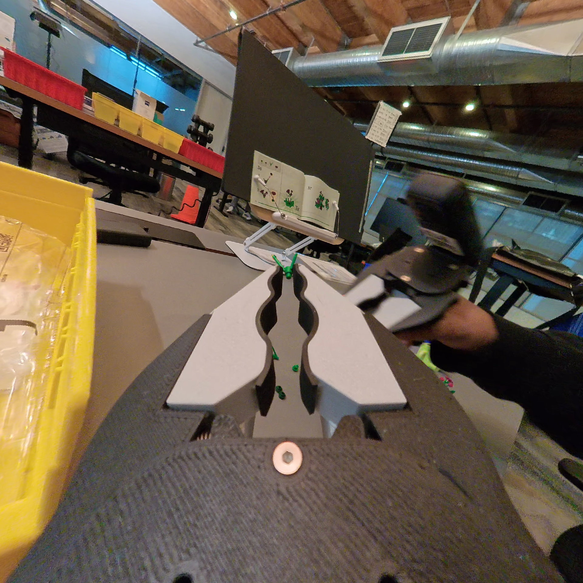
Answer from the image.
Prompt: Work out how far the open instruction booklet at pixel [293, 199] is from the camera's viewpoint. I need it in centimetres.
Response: 55.0 cm or so.

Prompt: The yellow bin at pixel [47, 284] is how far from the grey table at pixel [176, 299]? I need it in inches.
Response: Straight line: 6.2 in.

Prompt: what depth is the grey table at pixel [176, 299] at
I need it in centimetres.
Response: Its depth is about 33.4 cm.

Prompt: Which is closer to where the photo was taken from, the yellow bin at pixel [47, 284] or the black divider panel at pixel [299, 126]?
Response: The yellow bin, I think.

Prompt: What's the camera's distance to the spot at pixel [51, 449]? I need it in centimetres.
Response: The depth is 8.3 cm.

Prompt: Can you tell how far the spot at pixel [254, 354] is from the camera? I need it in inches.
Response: Around 3.1 in.

